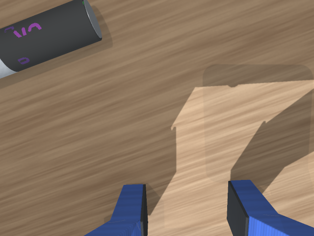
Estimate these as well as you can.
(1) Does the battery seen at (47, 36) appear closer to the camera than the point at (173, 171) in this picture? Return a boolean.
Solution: True
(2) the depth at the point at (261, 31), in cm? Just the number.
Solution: 9.6
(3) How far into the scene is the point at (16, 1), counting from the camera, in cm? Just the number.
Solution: 9.2
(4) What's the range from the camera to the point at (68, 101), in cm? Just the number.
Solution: 10.2
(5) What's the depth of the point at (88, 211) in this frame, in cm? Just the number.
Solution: 11.5
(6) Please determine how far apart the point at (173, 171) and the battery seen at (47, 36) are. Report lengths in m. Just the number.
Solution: 0.068
